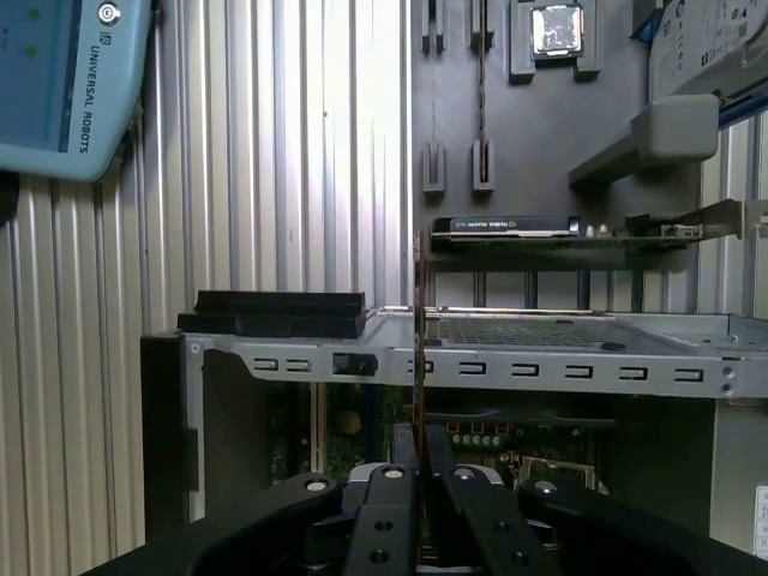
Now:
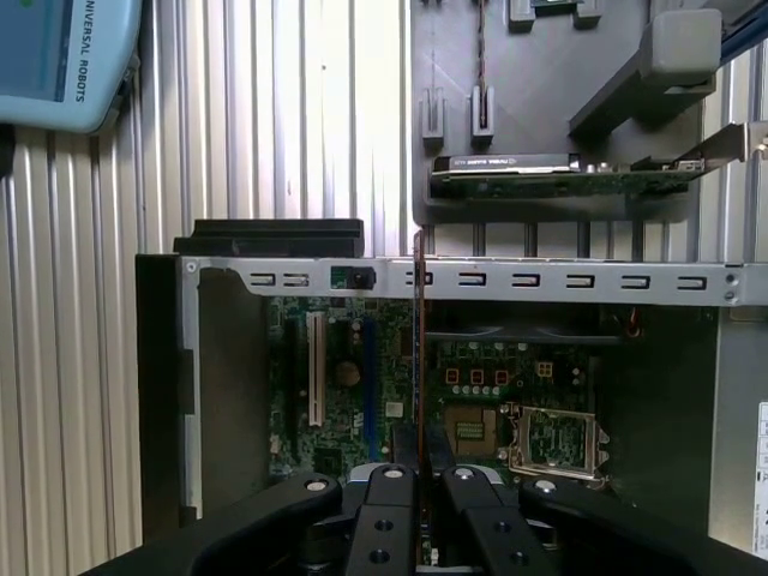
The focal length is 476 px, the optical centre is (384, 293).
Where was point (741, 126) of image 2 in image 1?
[738, 203]
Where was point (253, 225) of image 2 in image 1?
[256, 297]
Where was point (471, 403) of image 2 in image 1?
[471, 452]
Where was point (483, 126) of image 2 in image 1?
[483, 180]
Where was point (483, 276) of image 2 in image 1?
[482, 365]
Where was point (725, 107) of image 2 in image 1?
[724, 158]
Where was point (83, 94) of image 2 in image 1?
[87, 145]
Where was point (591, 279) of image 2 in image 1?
[589, 369]
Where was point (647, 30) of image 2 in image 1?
[645, 113]
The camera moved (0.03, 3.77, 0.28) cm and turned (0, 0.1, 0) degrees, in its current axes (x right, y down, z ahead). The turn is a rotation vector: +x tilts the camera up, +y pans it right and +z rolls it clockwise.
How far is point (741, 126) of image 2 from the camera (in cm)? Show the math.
Match in image 1: (738, 203)
Lens distortion: small
Corrected for the turn = (738, 203) rotated by (0, -0.1, 0) degrees = (737, 203)
Parallax in y = 203 - 126 = 77 px
Pixels from centre = 203 - 293 = -90 px
Depth = (focal length × move down - pixels from centre × move ahead) / parallax = (476 × 3.77 - (-90) × 0.28) / 77 = (1794.52 - (-25.2)) / 77 = 1819.72 / 77 = 23.6 cm
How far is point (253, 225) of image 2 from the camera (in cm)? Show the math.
Match in image 1: (256, 297)
Lens distortion: small
Corrected for the turn = (256, 297) rotated by (0, -0.1, 0) degrees = (255, 297)
Parallax in y = 297 - 225 = 72 px
Pixels from centre = 297 - 293 = 4 px
Depth = (focal length × move down - pixels from centre × move ahead) / parallax = (476 × 3.77 - 4 × 0.28) / 72 = (1794.52 - 1.12) / 72 = 1793.4 / 72 = 24.9 cm
